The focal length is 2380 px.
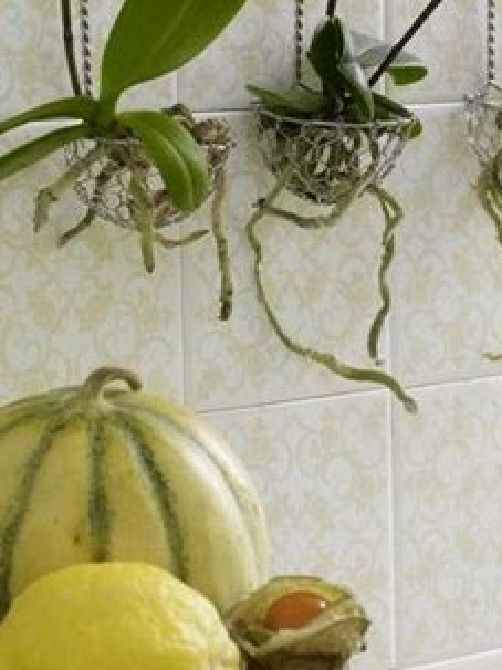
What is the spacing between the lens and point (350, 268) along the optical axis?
4.89 feet

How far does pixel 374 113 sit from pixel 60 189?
213 mm

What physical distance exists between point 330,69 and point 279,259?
127 mm

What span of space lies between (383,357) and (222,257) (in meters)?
0.19

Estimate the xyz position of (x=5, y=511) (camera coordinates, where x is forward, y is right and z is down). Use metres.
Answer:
(1.11, -0.11, 0.08)

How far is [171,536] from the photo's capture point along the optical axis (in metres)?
1.10

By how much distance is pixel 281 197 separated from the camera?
1.45 meters

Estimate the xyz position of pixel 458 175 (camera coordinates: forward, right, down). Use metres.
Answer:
(1.53, 0.13, -0.10)

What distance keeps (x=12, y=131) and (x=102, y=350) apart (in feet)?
0.47

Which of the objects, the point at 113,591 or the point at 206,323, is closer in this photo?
the point at 113,591

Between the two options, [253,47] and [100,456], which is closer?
[100,456]

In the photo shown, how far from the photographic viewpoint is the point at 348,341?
1495 millimetres

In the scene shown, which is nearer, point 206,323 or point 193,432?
point 193,432

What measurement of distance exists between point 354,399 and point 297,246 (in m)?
0.11

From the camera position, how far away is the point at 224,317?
140 centimetres

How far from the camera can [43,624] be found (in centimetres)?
102

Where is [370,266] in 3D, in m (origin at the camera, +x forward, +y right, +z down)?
(1.50, 0.08, -0.04)

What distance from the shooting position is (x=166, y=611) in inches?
40.3

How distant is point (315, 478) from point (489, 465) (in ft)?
0.47

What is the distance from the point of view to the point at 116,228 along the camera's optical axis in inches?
54.7

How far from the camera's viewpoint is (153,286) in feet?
4.62
